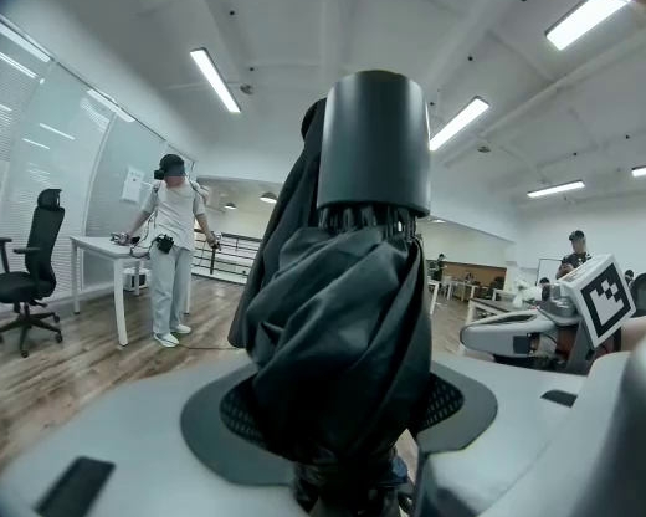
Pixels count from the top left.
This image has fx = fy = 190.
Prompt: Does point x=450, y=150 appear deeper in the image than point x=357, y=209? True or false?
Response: true

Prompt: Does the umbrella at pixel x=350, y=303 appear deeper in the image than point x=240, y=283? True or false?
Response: false

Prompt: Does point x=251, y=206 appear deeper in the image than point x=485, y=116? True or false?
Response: true

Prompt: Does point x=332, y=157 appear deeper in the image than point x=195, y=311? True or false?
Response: false

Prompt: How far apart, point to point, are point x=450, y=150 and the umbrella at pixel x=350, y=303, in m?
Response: 4.5 meters

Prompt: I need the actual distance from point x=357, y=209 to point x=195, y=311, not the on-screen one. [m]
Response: 2.8 meters

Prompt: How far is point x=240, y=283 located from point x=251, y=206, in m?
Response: 1.9 meters

